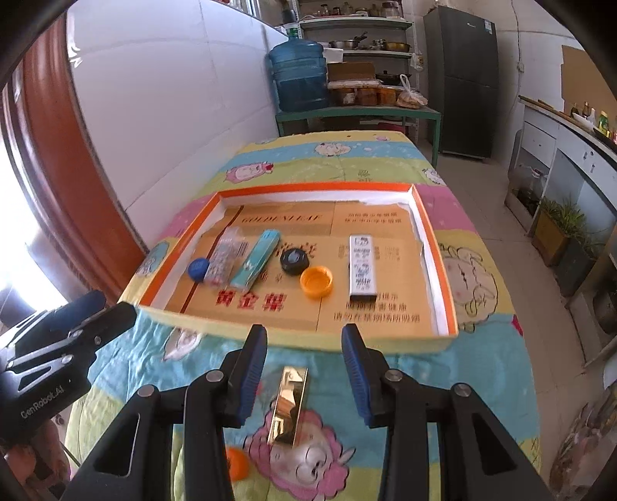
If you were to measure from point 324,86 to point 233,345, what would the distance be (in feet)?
3.908

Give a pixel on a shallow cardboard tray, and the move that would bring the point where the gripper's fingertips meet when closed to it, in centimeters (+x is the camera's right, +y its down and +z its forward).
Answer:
(440,270), offset (12.0, -3.5, 6.2)

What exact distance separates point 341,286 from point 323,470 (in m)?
0.165

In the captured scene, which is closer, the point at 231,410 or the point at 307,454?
the point at 231,410

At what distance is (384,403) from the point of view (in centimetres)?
6.6

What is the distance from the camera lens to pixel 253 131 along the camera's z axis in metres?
0.758

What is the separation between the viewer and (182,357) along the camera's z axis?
19.3 cm

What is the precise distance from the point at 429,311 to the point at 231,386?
18.3cm

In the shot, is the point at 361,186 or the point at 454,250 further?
the point at 361,186

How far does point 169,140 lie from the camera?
364 millimetres

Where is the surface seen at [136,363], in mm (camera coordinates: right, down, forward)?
(-183, 101, 191)

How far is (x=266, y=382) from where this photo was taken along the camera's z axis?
0.172 meters

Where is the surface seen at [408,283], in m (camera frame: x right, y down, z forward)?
(0.100, 0.015, 0.217)

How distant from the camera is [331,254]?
10.01 inches

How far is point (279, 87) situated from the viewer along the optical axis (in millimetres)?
906

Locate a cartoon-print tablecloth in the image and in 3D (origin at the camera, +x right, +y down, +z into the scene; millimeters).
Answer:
[495, 372], at (161, 89, 140)

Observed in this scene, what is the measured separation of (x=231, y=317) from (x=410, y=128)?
2.265 m

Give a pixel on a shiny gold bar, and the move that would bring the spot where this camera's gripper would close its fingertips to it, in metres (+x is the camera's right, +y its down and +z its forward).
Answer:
[288, 405], offset (-0.014, 0.058, 0.015)

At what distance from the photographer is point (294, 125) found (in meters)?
1.254

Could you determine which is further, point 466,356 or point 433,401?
point 466,356
